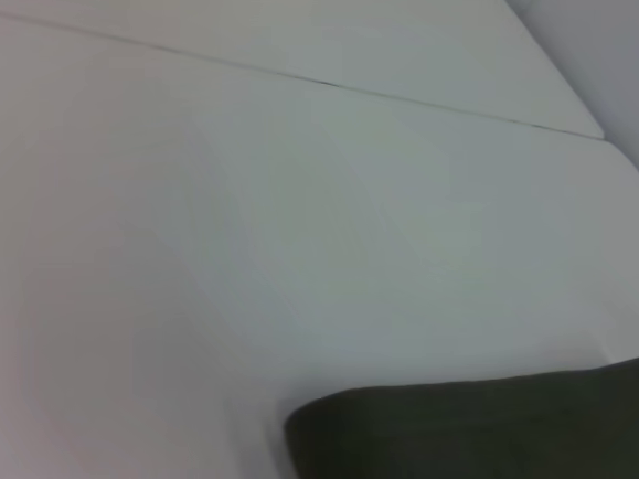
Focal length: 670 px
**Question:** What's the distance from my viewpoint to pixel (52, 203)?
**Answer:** ~234 millimetres

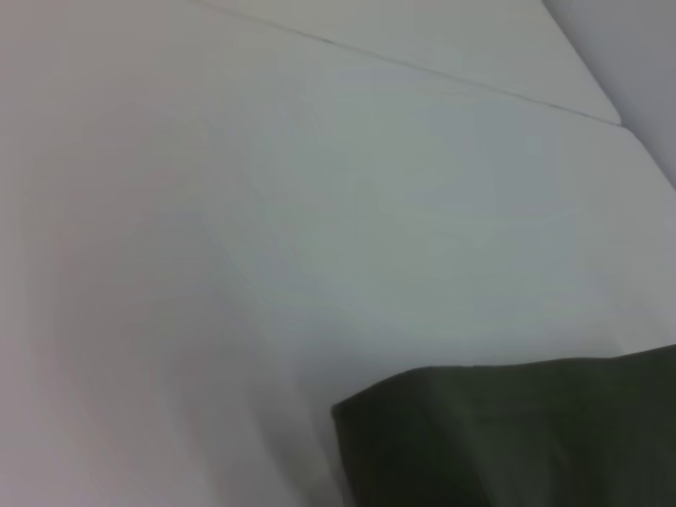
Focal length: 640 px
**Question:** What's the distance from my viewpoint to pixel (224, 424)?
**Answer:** ~196 millimetres

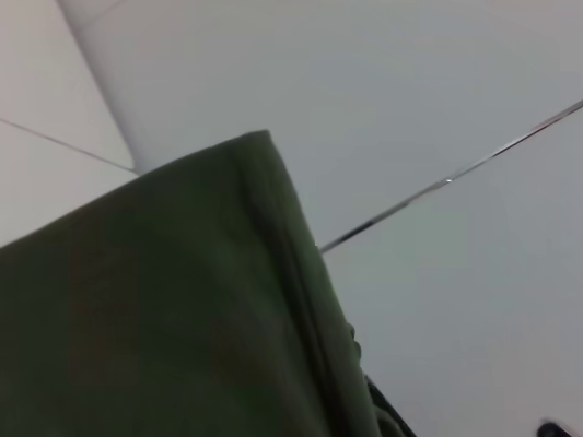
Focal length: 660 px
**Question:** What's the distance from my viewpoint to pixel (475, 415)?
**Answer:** ~657 millimetres

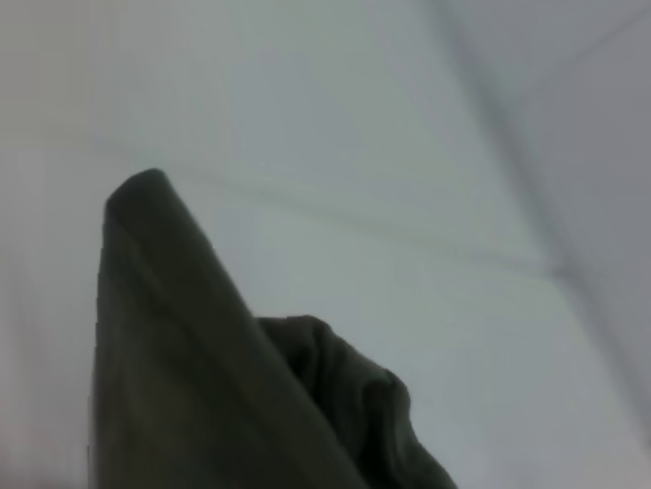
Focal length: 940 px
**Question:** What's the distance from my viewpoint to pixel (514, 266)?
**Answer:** ~927 millimetres

